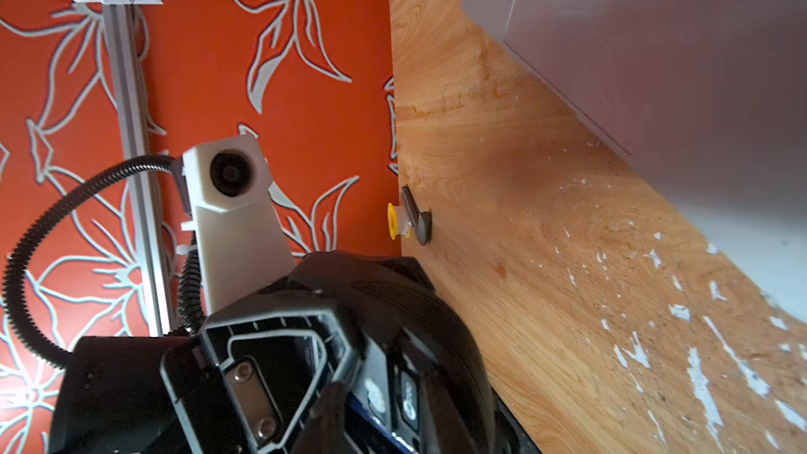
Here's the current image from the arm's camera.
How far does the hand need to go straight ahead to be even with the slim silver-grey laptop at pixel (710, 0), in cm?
9.1 centimetres from the fingertips.
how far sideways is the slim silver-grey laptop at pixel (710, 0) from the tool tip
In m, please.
0.121 metres to the right or so.
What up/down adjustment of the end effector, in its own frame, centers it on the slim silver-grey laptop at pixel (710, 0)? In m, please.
You'd move 0.084 metres up.
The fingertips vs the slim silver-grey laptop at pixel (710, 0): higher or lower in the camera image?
In the camera image, the fingertips appear lower than the slim silver-grey laptop at pixel (710, 0).
